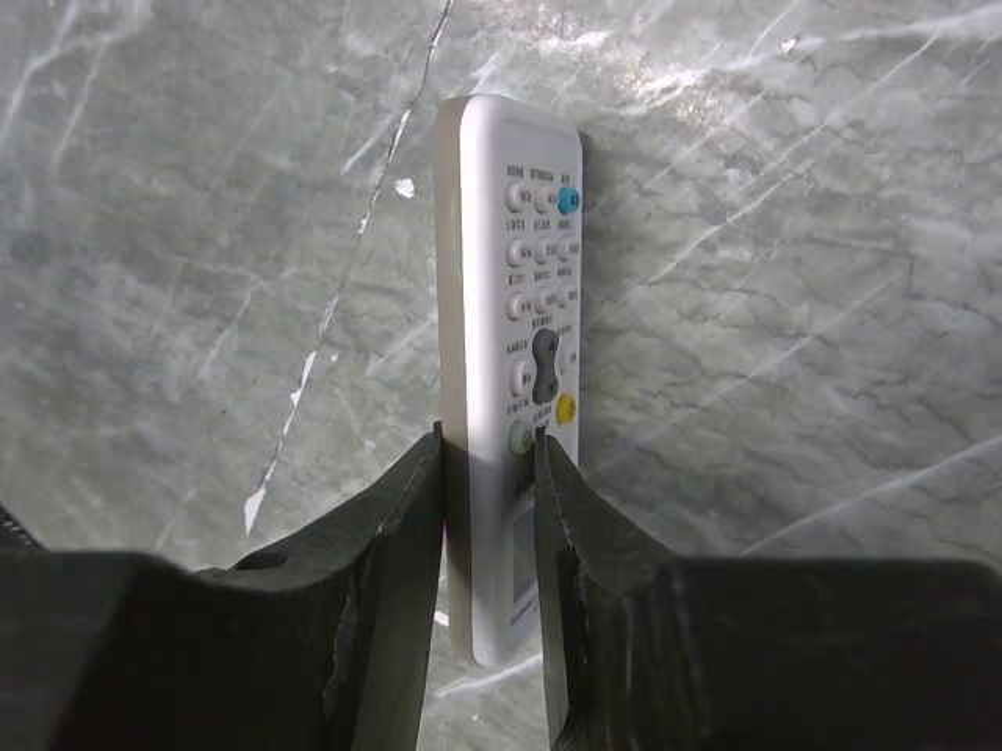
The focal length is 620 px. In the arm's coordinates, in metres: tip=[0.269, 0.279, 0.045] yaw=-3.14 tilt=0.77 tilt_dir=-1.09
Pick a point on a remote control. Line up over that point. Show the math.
Remote control: pixel (506, 157)
Where the gripper would land: (490, 448)
Gap right in the picture ~ 0.010 m
Gap up in the picture ~ 0.066 m
Picture right, in the arm's axes = (cos(yaw), sin(yaw)) = (cos(-3.14), sin(-3.14)) = (-1.000, -0.002)
Picture up, in the arm's axes = (-sin(yaw), cos(yaw)) = (0.002, -1.000)
Move = gap right * picture right + gap up * picture up = 0.010 * (-1.000, -0.002) + 0.066 * (0.002, -1.000) = (-0.010, -0.066) m
Target = tip + move = (0.269, 0.279) + (-0.010, -0.066) = (0.259, 0.213) m
Distance to move = sqrt((-0.010)**2 + (-0.066)**2) = 0.067 m
Lined up to begin with (within 0.02 m)? 0.067 >= 0.02, so no
